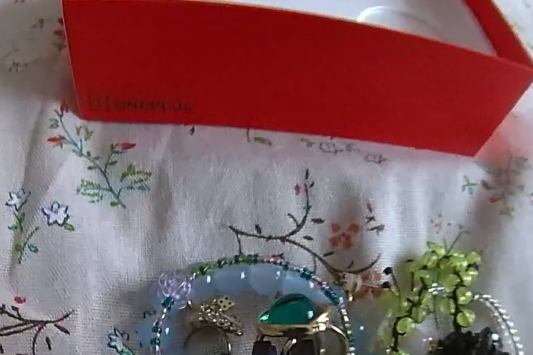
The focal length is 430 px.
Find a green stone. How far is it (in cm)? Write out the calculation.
Location: (294, 309)
Edge pixels: (266, 310), (316, 309)
Apparent size = √((316 − 266)² + (310 − 309)²) = 50 px
Physical size ≈ 1.5 cm
Depth = focal length × physical size / apparent size = 430 × 1.5 / 50 = 12.9 cm
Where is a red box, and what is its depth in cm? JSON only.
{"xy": [146, 56], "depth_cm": 13.4}
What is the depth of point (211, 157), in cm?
15.8
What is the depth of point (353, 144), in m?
0.18
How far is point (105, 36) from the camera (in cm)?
12.4
